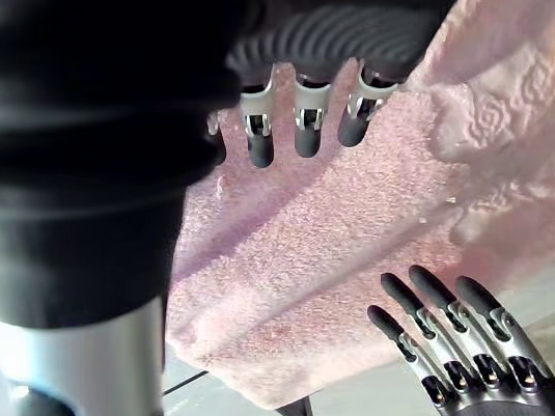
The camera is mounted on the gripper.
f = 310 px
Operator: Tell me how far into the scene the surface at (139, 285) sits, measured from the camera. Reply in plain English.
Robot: Approximately 6.0cm.
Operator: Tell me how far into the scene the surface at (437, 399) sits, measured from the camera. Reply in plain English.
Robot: Approximately 20.8cm.
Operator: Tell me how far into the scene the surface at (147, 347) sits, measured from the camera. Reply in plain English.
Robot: Approximately 6.5cm.
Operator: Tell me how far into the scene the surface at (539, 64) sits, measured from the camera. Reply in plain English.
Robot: Approximately 23.4cm.
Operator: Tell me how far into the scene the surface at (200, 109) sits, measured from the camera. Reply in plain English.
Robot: Approximately 5.3cm.
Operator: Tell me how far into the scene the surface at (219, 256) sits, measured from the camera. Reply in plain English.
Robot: Approximately 26.8cm.
